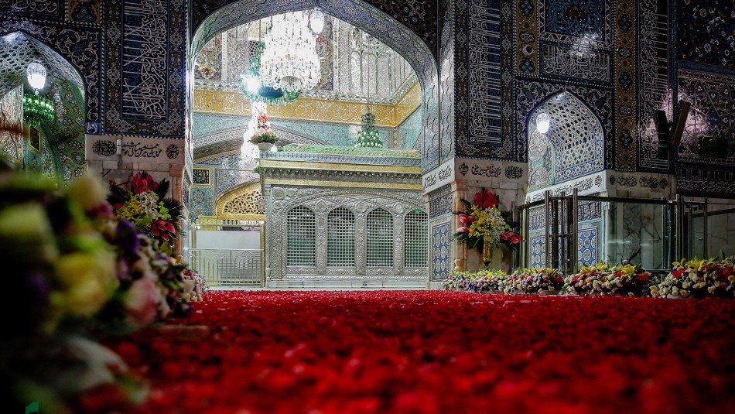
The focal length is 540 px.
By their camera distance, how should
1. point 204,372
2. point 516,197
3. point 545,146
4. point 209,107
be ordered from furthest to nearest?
point 209,107
point 545,146
point 516,197
point 204,372

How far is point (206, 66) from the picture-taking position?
1371cm

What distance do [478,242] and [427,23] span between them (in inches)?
131

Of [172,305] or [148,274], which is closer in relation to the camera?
[148,274]

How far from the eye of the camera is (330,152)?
11016mm

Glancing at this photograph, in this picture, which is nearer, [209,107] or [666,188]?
[666,188]

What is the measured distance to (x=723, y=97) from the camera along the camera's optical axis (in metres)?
8.33

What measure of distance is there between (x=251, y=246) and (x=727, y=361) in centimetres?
1062

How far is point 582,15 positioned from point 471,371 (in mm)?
8007

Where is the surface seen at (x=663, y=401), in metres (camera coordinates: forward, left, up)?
(0.90, -0.49, -0.32)

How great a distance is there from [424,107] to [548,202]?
3263 millimetres

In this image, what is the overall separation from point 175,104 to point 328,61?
27.7 ft

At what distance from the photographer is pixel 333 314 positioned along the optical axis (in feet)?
9.15

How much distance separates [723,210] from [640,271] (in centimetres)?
124

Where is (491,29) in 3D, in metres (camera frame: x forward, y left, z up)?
(7.68, -1.75, 2.51)

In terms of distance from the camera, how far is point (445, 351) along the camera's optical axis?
1471mm

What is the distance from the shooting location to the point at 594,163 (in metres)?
7.96

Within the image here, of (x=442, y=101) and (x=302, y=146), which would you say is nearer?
(x=442, y=101)

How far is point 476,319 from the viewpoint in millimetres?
2512

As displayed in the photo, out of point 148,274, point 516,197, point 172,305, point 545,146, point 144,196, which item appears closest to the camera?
point 148,274

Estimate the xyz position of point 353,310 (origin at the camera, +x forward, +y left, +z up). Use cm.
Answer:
(306, 8, -58)

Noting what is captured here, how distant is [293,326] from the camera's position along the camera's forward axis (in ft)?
7.07

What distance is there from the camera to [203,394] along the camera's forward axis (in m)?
0.95
